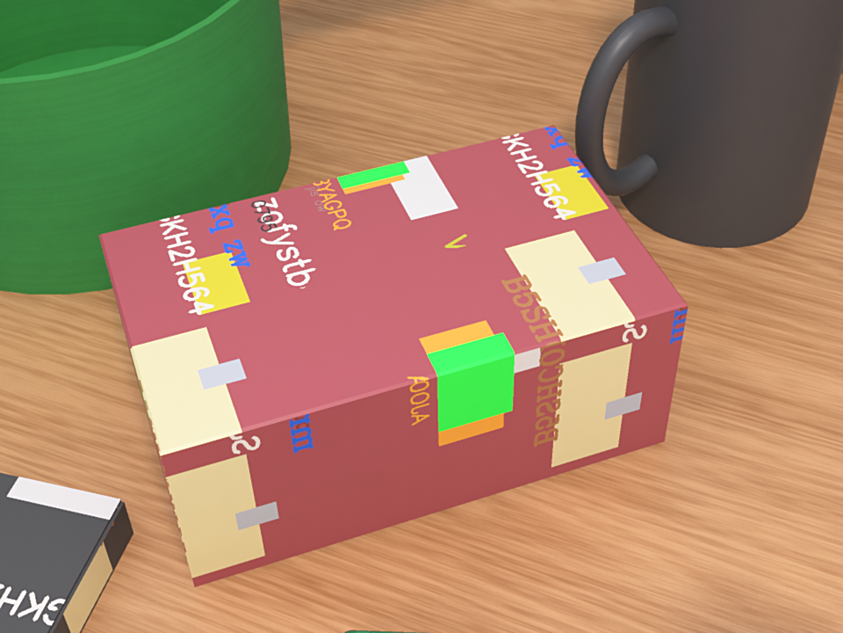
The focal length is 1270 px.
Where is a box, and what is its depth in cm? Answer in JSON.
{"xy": [391, 345], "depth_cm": 36.2}
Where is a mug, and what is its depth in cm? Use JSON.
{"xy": [716, 114], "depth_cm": 44.2}
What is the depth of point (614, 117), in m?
0.544
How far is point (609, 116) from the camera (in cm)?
54.4
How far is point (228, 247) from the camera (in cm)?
39.3
